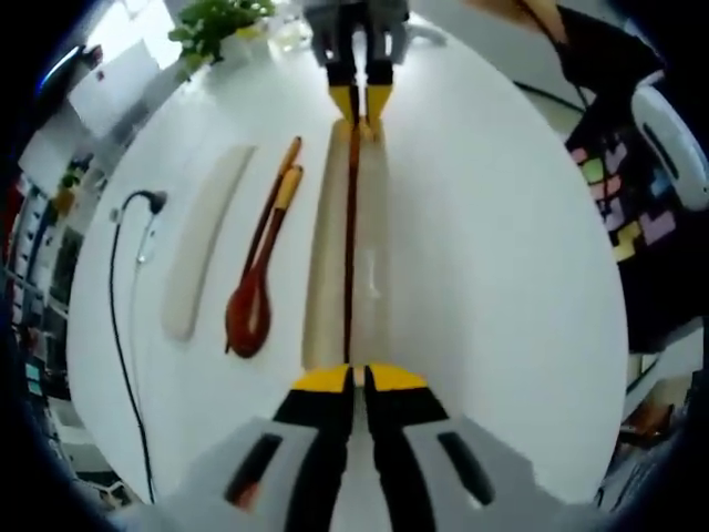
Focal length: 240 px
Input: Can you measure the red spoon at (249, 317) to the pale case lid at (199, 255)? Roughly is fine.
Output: roughly 0.10 meters
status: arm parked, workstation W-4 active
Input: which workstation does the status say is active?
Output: The active workstation is W-4.
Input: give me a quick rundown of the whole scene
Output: Two grippers with yellow tips face each other over a white table, with a thin dark stick running between them above a long pale case. A wooden spoon, another thin stick, a pale lid-like piece and a black cable lie to the left. There's a green plant at the far edge and a person in dark clothes on the right.
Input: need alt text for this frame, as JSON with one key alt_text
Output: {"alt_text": "Fisheye view of two yellow-tipped grippers at either end of a thin dark stick over a long pale case on a white table, with a wooden spoon beside it."}
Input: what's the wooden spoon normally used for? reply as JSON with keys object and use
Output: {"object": "wooden spoon", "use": "eating or stirring food"}
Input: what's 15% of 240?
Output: 15% of 240 is 36.
